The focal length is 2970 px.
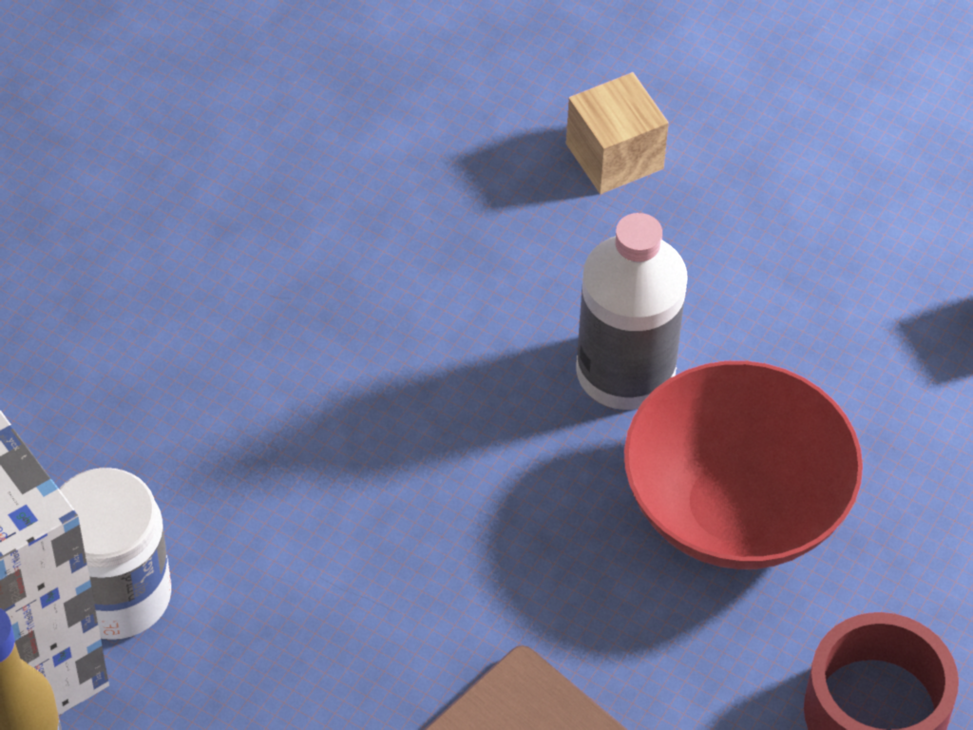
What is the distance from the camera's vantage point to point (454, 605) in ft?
6.406

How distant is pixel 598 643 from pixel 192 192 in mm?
466

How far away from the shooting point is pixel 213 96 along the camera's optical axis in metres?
2.194

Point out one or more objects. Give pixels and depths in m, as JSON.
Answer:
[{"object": "jar", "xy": [122, 549], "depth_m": 1.851}]

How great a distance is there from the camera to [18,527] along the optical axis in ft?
5.695

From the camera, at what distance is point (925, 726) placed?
185.4 centimetres

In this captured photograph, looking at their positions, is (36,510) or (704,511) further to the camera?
(704,511)

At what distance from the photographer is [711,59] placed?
222.3cm

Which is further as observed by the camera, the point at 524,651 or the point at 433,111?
the point at 433,111

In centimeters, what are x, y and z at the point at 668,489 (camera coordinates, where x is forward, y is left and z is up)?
(199.5, -12.2, -8.4)

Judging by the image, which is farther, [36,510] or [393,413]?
[393,413]

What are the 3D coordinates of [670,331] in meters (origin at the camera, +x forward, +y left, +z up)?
(1.983, -0.123, 0.022)

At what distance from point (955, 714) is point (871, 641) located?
7.1cm

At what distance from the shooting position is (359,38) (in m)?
2.229

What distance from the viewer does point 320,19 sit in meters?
2.239

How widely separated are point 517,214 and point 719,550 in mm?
313

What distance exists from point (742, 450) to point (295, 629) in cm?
32.9

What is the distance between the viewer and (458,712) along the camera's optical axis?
1.894 metres
